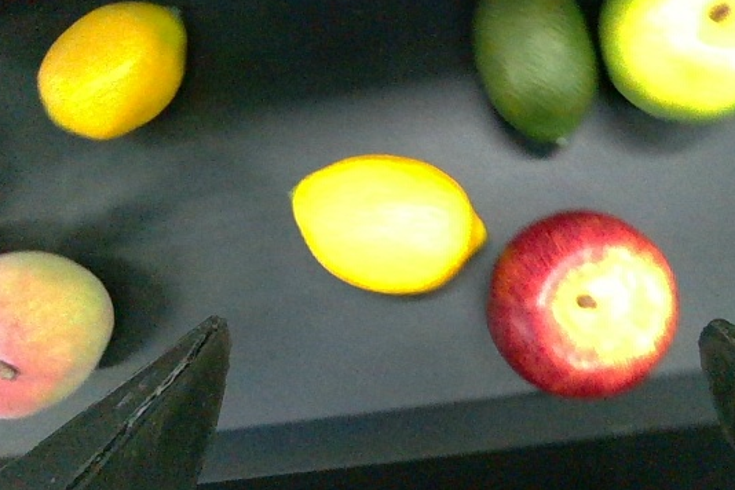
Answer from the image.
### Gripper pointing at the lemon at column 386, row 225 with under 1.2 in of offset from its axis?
No.

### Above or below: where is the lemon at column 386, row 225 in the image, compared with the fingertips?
Above.

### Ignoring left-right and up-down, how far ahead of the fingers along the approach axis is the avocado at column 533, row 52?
6.8 in.

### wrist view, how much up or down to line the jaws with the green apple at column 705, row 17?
Up: 1.1 in.

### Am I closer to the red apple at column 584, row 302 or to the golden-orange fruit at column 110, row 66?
The red apple.

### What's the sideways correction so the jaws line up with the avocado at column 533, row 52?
Right: 1.7 in.

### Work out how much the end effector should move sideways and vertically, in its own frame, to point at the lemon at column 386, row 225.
Left: 0.9 in; down: 2.3 in.

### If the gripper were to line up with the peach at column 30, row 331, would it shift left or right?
Left.

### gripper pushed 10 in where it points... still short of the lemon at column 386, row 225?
No.

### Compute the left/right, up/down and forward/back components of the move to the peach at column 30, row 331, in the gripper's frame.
Left: 7.6 in; down: 4.3 in; forward: 4.8 in.

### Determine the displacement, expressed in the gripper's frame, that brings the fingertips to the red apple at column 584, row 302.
Right: 2.3 in; down: 2.7 in; forward: 3.8 in.

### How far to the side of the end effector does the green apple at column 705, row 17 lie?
Right: 4.3 in.

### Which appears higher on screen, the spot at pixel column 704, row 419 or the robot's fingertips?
The robot's fingertips.

